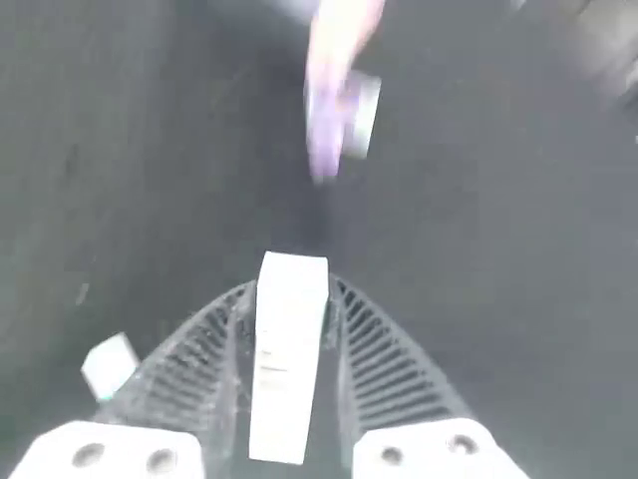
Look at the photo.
Input: Pixel column 606, row 291 closer than pixel column 55, row 92?
Output: No
Input: Pixel column 333, row 244 closer than pixel column 584, row 204?
Output: Yes
Input: Pixel column 585, row 232 closer than pixel column 71, row 93?
Output: No
